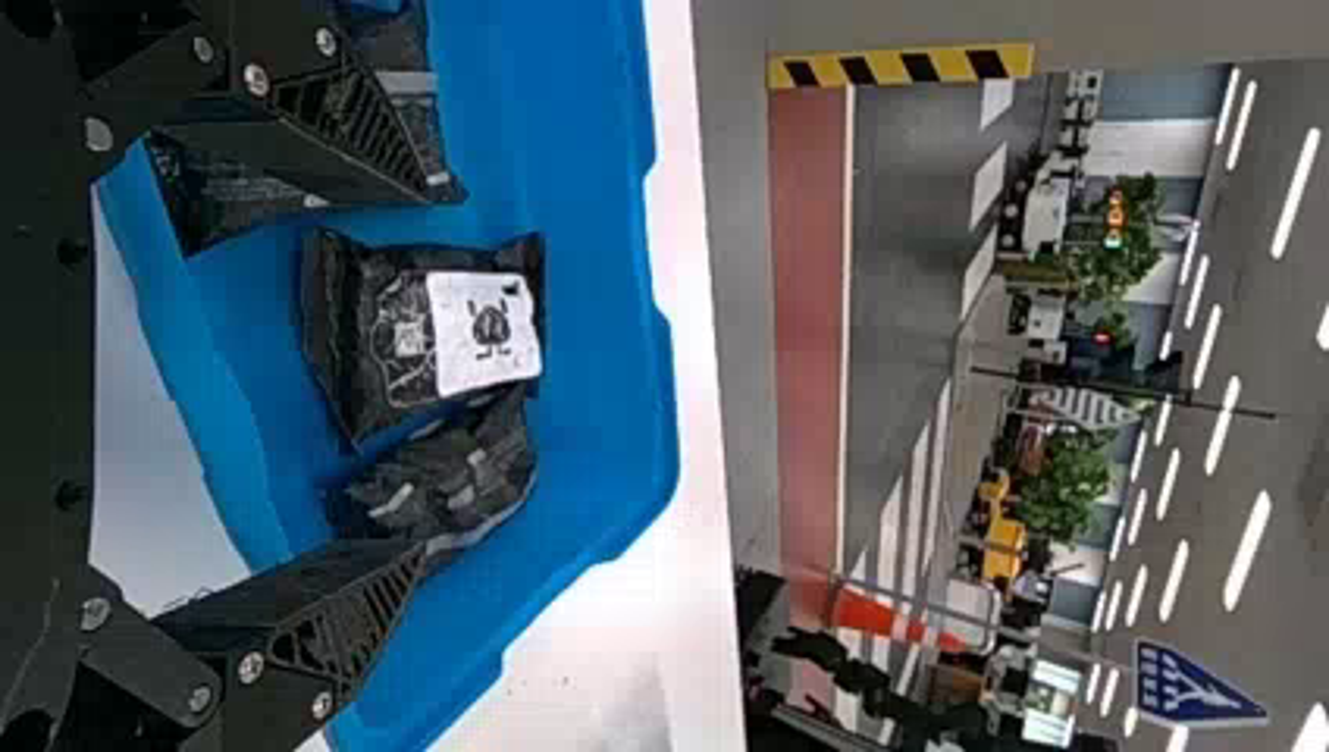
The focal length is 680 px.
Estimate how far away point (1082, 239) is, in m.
8.208
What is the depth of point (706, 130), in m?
2.010
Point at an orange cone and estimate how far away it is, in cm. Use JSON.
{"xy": [860, 615], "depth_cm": 405.2}
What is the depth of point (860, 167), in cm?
336.9
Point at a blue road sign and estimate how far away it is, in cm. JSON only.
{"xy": [1183, 697], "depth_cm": 309.5}
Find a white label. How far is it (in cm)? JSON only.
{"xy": [481, 305], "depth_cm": 31.3}
